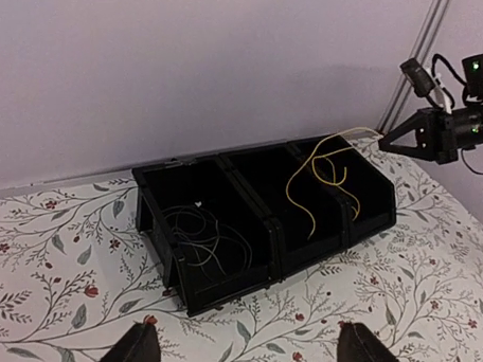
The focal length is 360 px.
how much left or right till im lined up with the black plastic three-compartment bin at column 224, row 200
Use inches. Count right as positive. -1.3
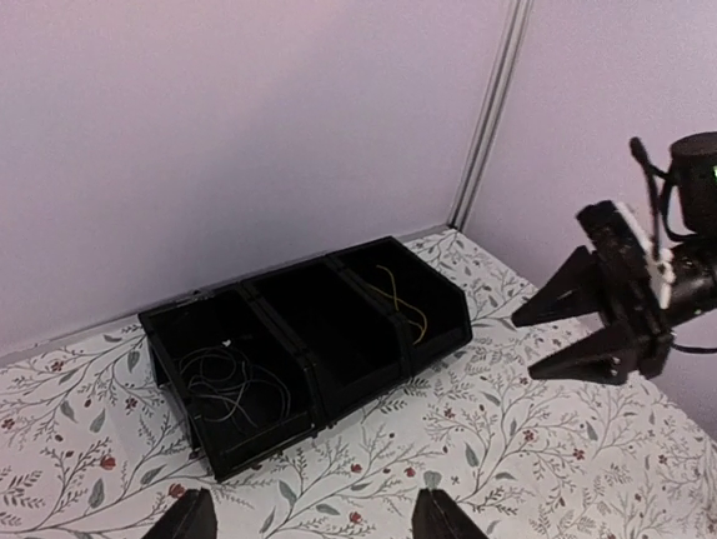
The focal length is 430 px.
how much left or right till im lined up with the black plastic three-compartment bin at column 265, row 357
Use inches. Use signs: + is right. -2.1
